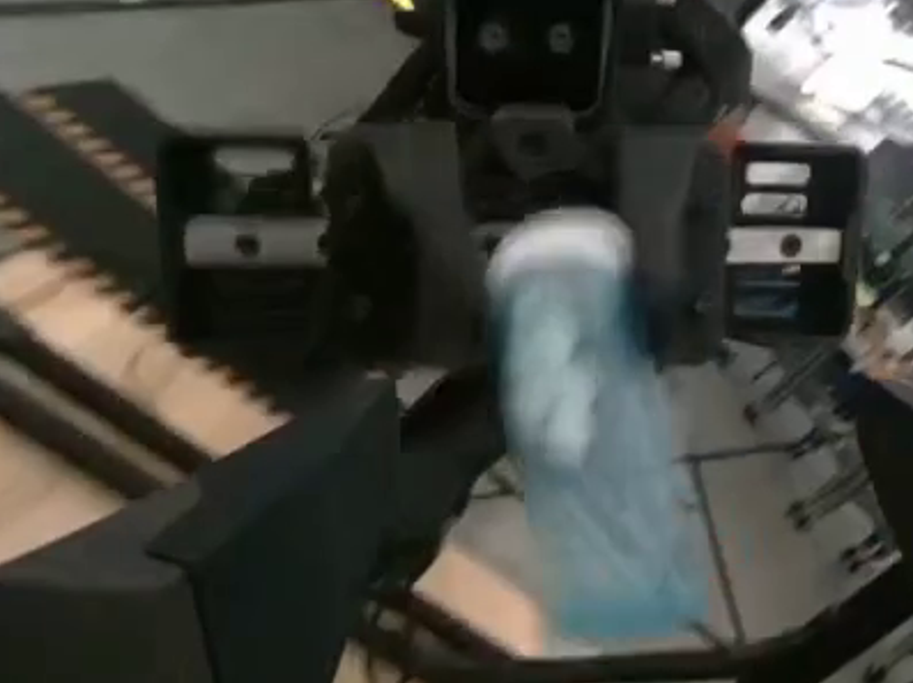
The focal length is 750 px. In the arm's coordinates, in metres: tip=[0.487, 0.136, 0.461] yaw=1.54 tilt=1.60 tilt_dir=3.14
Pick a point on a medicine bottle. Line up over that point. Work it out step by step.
Medicine bottle: pixel (585, 449)
Going straight down, the gripper lands at: (548, 500)
Error right in the image ≈ 0.002 m
Error up in the image ≈ 0.010 m
Image right, in the arm's axes = (cos(yaw), sin(yaw)) = (cos(1.54), sin(1.54)) = (0.031, 1.000)
Image up, in the arm's axes = (-sin(yaw), cos(yaw)) = (-1.000, 0.031)
Move = error right × image right + error up × image up = 0.002 × (0.031, 1.000) + 0.010 × (-1.000, 0.031) = (-0.010, 0.002) m
Goal = tip + move = (0.487, 0.136) + (-0.010, 0.002) = (0.477, 0.138) m
Length of the move = √((-0.010)² + 0.002²) = 0.010 m
Already lined up (within 0.02 m)? 0.010 < 0.02, so yes
